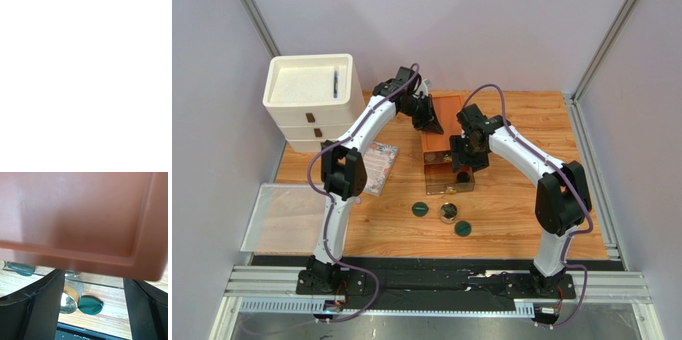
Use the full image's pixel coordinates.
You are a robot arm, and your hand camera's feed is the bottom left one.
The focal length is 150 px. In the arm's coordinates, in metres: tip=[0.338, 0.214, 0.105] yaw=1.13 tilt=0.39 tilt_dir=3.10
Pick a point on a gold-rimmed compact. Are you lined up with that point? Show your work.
Gold-rimmed compact: pixel (70, 298)
Where the gripper would land: (103, 237)
Gap right in the image ≈ -0.048 m
Gap up in the image ≈ -0.092 m
Image right, in the arm's axes = (cos(yaw), sin(yaw)) = (cos(1.13), sin(1.13)) = (0.427, 0.904)
Image up, in the arm's axes = (-sin(yaw), cos(yaw)) = (-0.904, 0.427)
Move = gap right × image right + gap up × image up = -0.048 × (0.427, 0.904) + (-0.092) × (-0.904, 0.427) = (0.063, -0.083) m
New position = tip + move = (0.338, 0.214) + (0.063, -0.083) = (0.401, 0.131) m
Length of the move = √(0.063² + (-0.083)²) = 0.104 m
Lined up (within 0.02 m)? 0.104 ≥ 0.02, so no
